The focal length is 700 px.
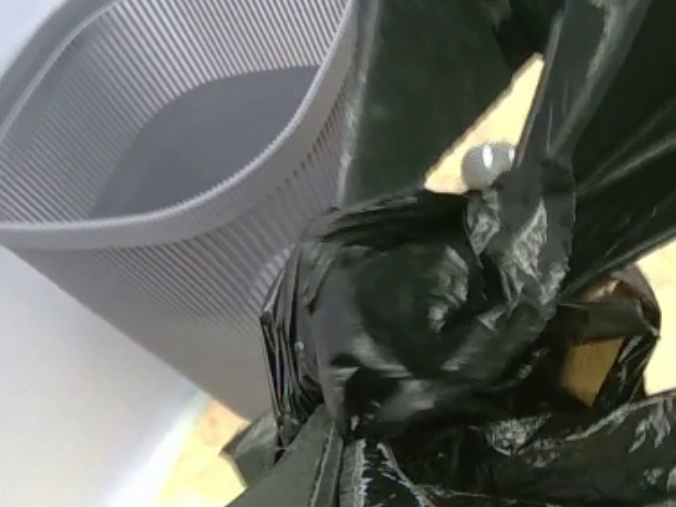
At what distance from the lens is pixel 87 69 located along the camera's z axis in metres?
0.53

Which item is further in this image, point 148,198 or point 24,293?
point 148,198

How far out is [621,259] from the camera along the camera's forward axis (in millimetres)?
148

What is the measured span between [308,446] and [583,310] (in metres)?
0.07

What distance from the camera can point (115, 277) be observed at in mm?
391

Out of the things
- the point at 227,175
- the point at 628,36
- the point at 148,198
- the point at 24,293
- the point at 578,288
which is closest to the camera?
the point at 628,36

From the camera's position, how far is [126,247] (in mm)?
357

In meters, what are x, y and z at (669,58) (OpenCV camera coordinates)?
(0.066, -0.039, 0.137)

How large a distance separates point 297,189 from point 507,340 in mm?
236

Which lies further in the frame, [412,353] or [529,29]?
[529,29]

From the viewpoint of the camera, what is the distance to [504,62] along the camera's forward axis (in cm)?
21.0

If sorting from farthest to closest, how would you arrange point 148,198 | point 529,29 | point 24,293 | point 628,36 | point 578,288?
1. point 148,198
2. point 24,293
3. point 529,29
4. point 578,288
5. point 628,36

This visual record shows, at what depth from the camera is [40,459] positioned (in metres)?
0.55

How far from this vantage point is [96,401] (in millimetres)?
583

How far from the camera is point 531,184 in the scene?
0.13 meters

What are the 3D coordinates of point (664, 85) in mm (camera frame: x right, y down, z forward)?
(66, -34, 139)

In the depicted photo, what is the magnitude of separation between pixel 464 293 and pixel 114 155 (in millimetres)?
469

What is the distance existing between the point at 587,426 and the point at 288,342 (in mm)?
65

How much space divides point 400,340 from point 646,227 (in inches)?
2.52

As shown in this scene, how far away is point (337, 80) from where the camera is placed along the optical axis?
1.194 feet

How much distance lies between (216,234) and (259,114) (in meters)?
0.26

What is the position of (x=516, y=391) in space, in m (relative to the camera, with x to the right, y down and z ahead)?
(0.036, 0.028, 0.138)
